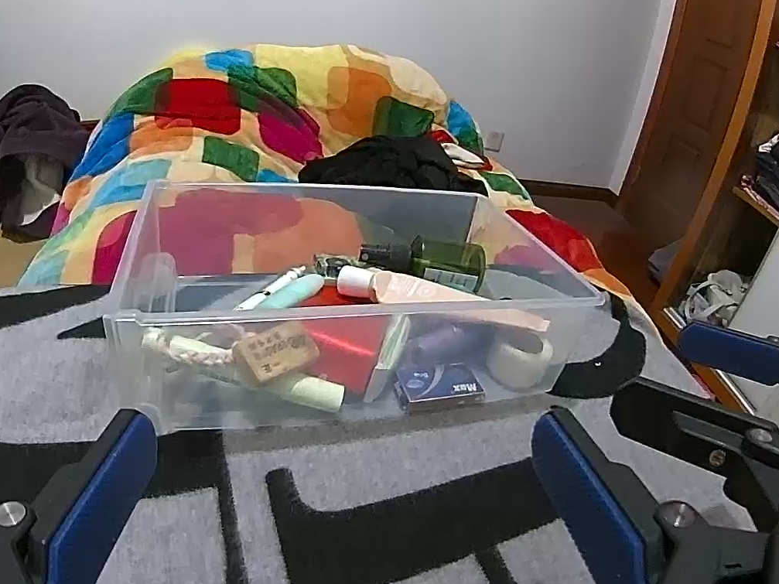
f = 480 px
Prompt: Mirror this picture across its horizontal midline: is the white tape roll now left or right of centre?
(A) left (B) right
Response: B

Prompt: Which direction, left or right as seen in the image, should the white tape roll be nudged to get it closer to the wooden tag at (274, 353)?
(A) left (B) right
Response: A

